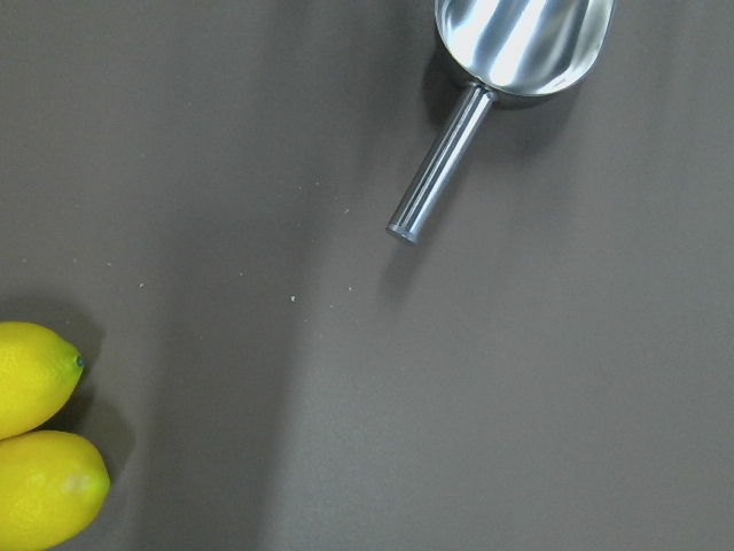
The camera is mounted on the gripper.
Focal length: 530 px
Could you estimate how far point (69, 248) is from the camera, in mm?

Depth: 341 millimeters.

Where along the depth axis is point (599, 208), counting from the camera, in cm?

Maybe 33.7 centimeters.

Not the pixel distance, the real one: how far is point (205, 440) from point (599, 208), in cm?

Around 29.3 centimeters.

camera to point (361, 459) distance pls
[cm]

Somewhere near 34.4 centimeters.

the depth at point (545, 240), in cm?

Roughly 33.8 centimeters from the viewpoint.

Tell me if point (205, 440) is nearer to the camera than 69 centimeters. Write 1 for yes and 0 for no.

1

